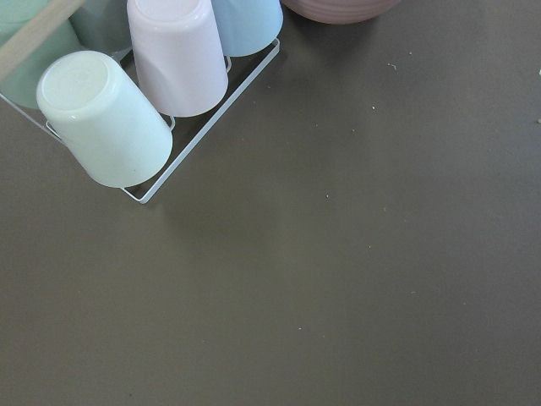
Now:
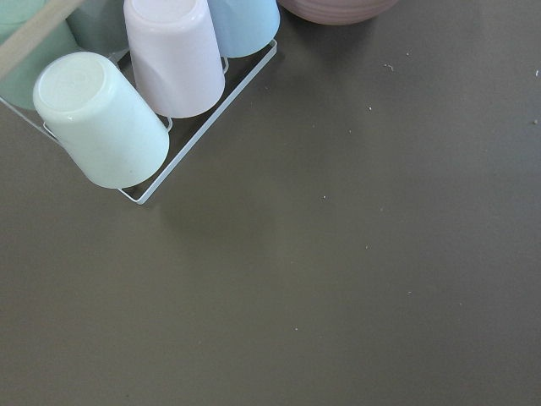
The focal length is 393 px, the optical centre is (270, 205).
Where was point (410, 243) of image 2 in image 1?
[413, 242]
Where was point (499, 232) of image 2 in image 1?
[502, 232]
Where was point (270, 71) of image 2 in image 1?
[272, 70]
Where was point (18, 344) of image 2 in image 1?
[20, 343]
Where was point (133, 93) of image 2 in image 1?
[137, 92]
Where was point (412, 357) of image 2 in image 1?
[414, 357]
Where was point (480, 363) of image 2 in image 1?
[483, 363]
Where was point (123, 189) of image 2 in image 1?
[126, 188]
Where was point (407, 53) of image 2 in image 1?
[410, 52]
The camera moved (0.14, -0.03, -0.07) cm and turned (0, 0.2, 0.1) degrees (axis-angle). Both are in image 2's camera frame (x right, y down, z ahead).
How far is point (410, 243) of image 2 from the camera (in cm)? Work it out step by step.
In image 1: (413, 242)
Lens distortion: small
Without the rotation = (413, 242) rotated by (0, -0.2, -0.1) degrees = (412, 242)
Shift in x = 412 − 410 = 2 px, too small to triangulate
Depth by eye ≈ 39.7 cm
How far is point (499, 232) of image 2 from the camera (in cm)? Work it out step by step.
In image 1: (502, 232)
Lens distortion: small
Without the rotation = (502, 232) rotated by (0, -0.2, -0.1) degrees = (500, 232)
Shift in x = 500 − 499 = 1 px, too small to triangulate
Depth by eye ≈ 40.0 cm
